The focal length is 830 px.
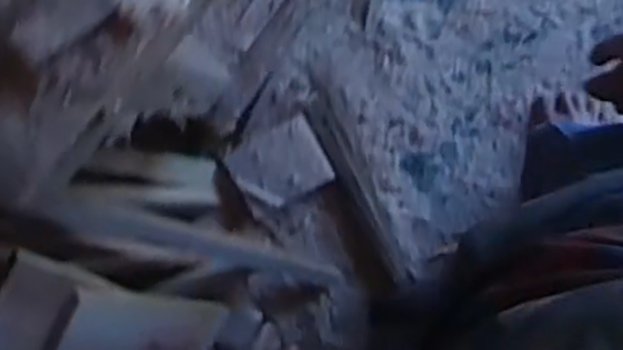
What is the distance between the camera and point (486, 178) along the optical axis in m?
1.439

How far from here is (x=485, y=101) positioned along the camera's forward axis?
4.706 feet

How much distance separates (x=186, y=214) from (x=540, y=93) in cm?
63.5

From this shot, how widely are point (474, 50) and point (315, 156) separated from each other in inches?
12.90

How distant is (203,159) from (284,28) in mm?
335

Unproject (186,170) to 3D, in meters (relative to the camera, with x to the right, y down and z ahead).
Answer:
(-0.214, -0.008, 1.416)

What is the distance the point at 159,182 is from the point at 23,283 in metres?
0.300

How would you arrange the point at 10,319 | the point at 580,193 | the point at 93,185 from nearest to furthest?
the point at 580,193 → the point at 10,319 → the point at 93,185

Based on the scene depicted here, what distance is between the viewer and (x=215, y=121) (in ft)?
4.012

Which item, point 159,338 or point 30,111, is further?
point 159,338

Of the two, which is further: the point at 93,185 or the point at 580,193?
the point at 93,185

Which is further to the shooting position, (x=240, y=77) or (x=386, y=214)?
(x=386, y=214)

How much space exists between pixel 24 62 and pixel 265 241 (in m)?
0.708

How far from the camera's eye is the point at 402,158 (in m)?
1.452

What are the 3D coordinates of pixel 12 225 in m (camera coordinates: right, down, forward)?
(-0.477, 0.081, 1.315)

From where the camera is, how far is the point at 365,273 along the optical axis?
1472 mm

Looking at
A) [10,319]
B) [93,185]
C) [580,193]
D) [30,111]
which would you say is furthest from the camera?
[93,185]

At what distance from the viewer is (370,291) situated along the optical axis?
147.2cm

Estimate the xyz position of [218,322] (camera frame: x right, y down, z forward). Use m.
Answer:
(-0.158, 0.250, 1.411)

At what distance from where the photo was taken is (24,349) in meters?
1.241

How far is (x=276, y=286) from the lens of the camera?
1544 millimetres

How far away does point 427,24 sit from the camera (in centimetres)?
144.2

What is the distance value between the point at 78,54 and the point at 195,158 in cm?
61.0
